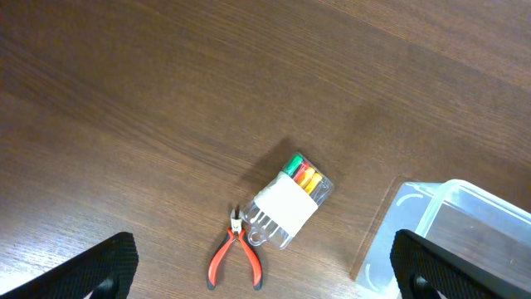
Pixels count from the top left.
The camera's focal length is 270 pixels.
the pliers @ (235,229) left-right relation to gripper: Left
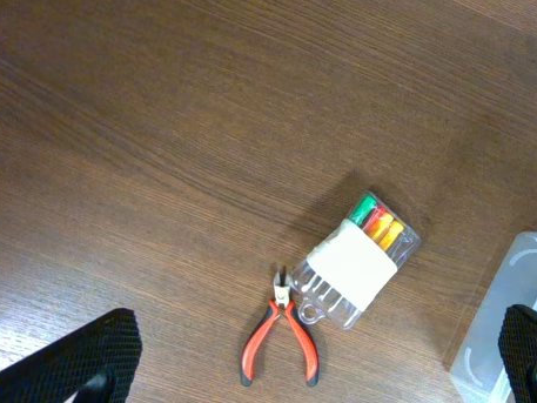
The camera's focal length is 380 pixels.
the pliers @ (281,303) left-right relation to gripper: Left
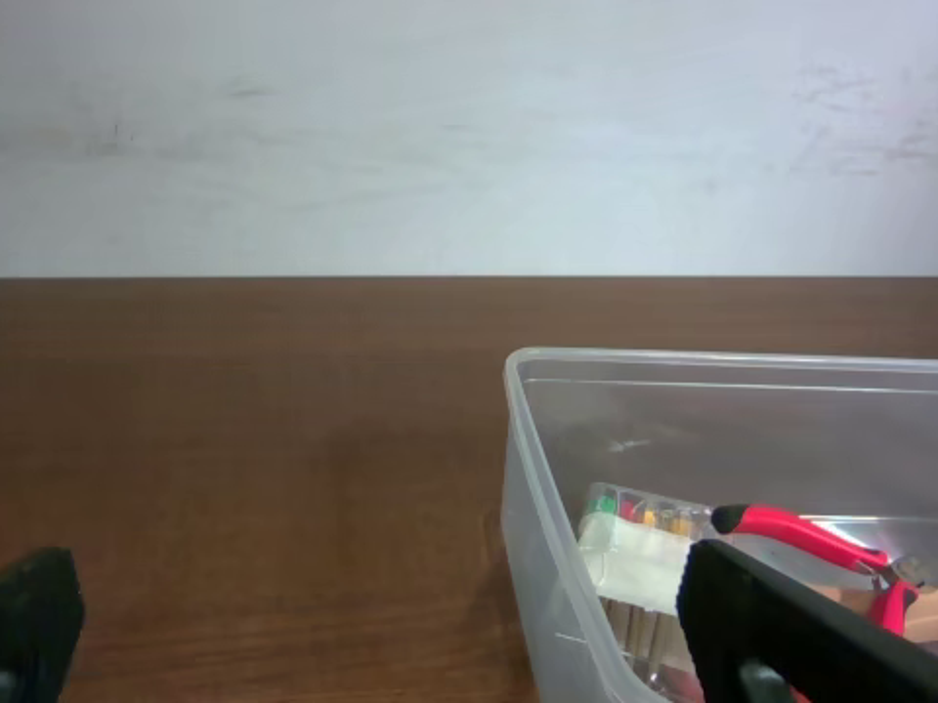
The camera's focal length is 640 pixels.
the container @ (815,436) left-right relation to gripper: Right
